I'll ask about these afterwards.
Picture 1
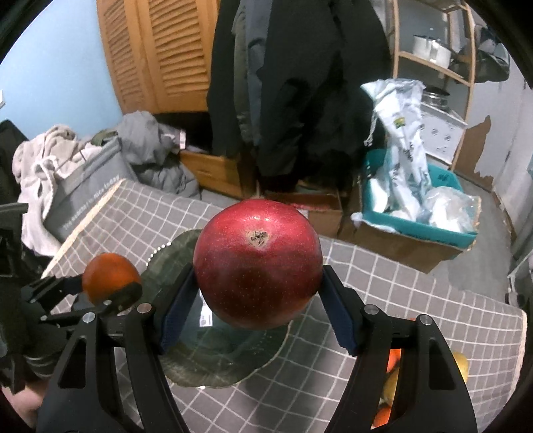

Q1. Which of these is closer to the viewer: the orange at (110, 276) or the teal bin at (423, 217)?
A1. The orange is closer to the camera.

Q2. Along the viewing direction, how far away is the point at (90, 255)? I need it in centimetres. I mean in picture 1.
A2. Depth: 35.0 cm.

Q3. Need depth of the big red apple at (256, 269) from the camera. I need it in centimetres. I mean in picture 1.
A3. Roughly 8.2 cm from the viewpoint.

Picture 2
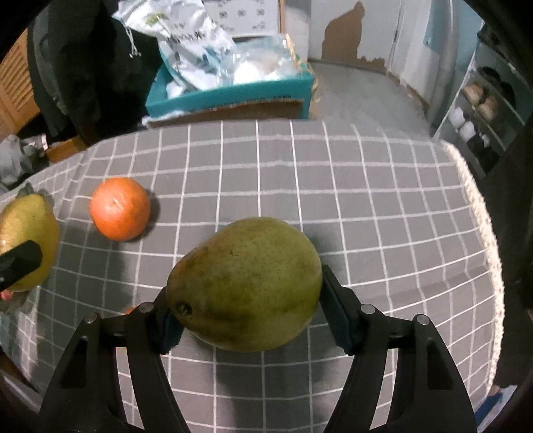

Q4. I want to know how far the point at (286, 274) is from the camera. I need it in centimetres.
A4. Roughly 7.5 cm from the viewpoint.

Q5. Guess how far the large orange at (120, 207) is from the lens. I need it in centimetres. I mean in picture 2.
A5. I'd say 14.9 cm.

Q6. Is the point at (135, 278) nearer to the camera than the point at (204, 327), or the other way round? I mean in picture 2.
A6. Closer: the point at (204, 327)

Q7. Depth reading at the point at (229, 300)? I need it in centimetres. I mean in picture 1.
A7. Somewhere near 8.4 cm.

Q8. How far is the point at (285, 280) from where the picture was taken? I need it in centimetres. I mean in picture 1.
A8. The point at (285, 280) sits about 8.3 cm away.

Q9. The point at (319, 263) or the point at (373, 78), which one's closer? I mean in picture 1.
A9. It's the point at (319, 263).

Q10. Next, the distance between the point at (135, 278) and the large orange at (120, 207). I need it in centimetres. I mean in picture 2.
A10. Approximately 7.2 cm.

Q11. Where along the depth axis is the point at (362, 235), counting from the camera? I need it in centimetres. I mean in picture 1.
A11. The camera is 45.3 cm from the point at (362, 235).

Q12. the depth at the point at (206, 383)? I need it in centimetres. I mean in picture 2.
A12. Roughly 12.6 cm from the viewpoint.

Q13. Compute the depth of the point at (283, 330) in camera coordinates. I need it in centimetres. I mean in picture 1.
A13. I'd say 23.0 cm.

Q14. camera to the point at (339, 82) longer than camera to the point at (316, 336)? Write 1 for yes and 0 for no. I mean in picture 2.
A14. 1

